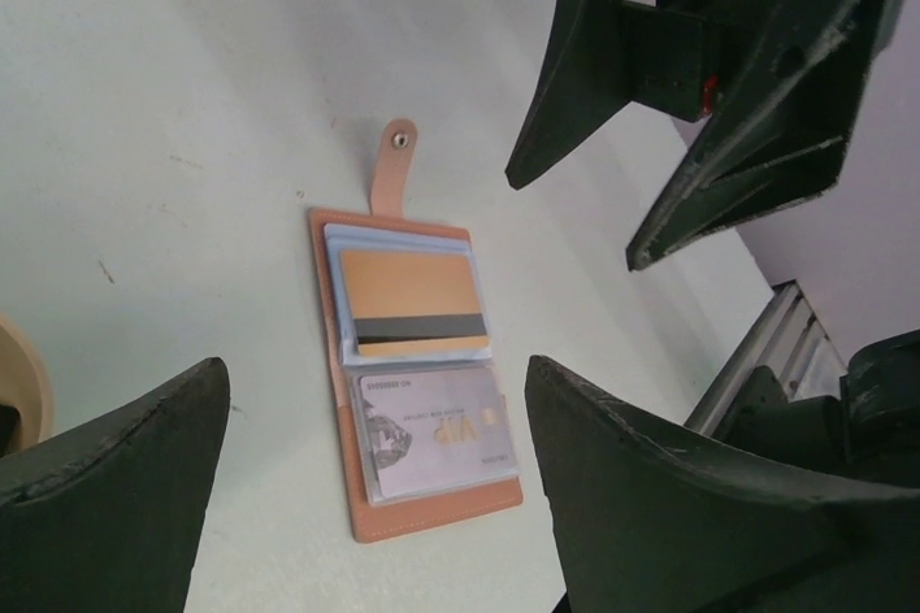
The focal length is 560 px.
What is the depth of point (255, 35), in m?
0.31
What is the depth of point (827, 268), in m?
0.64
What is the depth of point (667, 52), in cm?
24.5
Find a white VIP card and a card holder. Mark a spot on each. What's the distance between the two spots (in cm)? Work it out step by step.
White VIP card: at (438, 440), depth ≈ 26.8 cm
Card holder: at (389, 521), depth ≈ 24.4 cm
Difference in the image plane ≈ 3.8 cm
Depth difference = 26.8 - 24.4 = 2.4 cm
Straight-line distance = √(difference in the image plane² + depth difference²) = √(3.8² + 2.4²) = 4.5 cm
